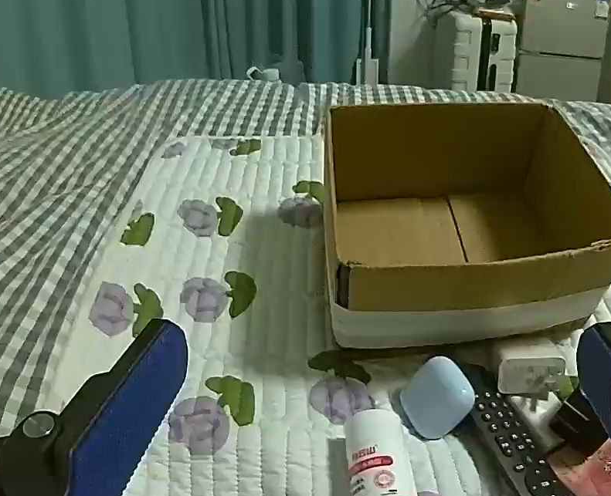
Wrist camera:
Depth-wise, how much farther is pixel 150,146 than the open cardboard box seen at 469,215? Roughly is fine. Tell me briefly.
=> Looks like 74 mm.
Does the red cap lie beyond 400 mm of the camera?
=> I can't spot any red cap.
Camera-wise, the black remote or pixel 412,39, which is closer? Answer in a sentence.
=> That would be the black remote.
Out of pixel 537,51 and pixel 338,0, which is closer in? Answer in a sentence.
=> Pixel 537,51 sits closer.
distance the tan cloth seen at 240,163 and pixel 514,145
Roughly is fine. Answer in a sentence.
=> This image doesn't seem to have a tan cloth in it.
Locate the light blue case with one point.
=> 436,395
